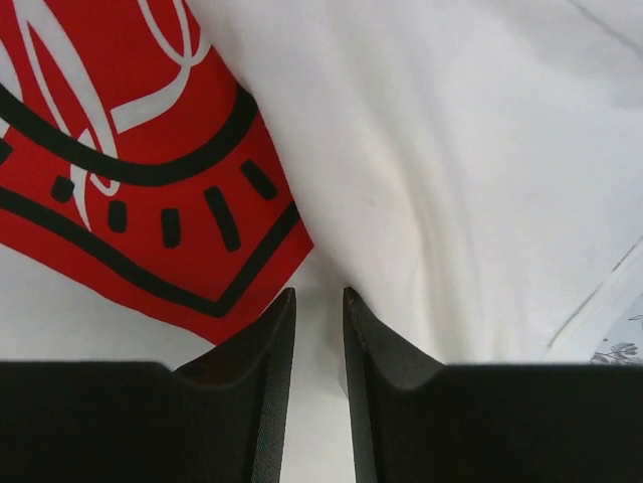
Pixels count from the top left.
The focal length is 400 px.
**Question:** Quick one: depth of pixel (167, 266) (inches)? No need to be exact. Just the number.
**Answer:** 6

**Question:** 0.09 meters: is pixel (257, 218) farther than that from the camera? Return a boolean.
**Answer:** true

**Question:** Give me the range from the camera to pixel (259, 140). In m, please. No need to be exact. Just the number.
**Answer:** 0.14

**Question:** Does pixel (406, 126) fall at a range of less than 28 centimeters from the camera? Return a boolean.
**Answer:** true

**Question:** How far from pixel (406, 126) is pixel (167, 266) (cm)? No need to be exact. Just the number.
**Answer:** 10

